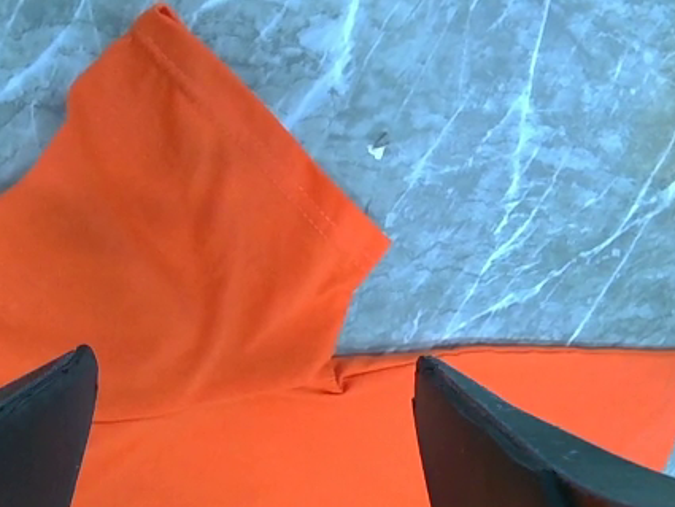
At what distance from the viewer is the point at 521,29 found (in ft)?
1.03

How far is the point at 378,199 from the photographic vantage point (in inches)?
11.90

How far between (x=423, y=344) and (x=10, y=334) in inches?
8.37

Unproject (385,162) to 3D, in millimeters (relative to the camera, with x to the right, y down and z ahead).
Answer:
(22, -42, 297)

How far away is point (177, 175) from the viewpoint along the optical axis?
0.24 m

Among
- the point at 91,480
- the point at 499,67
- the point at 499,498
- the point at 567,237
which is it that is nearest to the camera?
the point at 499,498

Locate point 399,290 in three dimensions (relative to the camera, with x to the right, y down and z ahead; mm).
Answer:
(32, 19, 327)

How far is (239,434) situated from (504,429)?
0.23 metres

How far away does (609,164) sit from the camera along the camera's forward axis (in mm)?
380

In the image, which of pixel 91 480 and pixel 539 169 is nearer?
pixel 91 480

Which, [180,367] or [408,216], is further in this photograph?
[408,216]

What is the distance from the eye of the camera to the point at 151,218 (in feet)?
0.80

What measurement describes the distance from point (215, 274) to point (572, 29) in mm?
219

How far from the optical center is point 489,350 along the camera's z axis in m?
0.38

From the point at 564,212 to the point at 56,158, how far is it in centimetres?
27.9

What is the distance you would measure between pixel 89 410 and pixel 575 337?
1.155 ft

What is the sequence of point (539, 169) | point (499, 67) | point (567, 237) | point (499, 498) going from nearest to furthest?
point (499, 498) → point (499, 67) → point (539, 169) → point (567, 237)

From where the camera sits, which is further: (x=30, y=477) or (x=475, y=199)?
(x=475, y=199)

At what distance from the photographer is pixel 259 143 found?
0.848ft

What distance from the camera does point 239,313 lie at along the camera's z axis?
27.9 cm

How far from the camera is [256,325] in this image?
0.935ft

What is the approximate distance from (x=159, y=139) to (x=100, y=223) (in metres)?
0.04

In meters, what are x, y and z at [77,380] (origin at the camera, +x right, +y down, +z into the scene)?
(-0.057, 0.028, 0.131)
